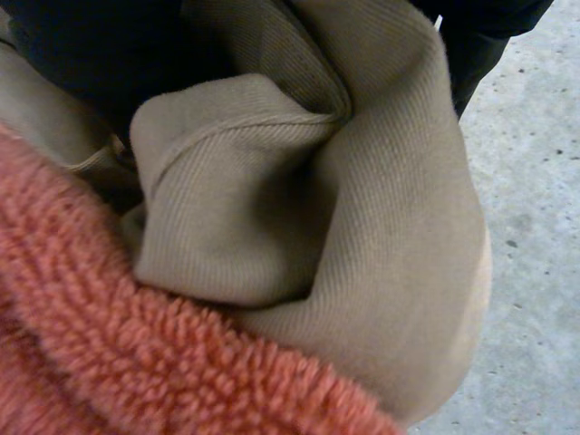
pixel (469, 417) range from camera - 44.6 centimetres.
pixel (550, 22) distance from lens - 52.4 centimetres.
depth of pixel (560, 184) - 47.5 centimetres.
